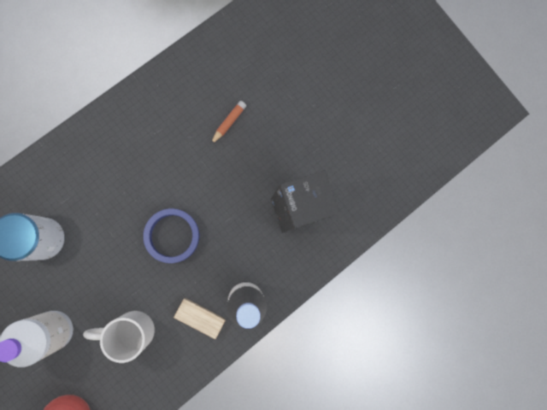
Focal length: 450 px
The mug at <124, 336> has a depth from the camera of 31.0 inches.
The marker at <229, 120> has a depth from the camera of 32.7 inches.
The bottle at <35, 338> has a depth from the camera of 26.1 inches.
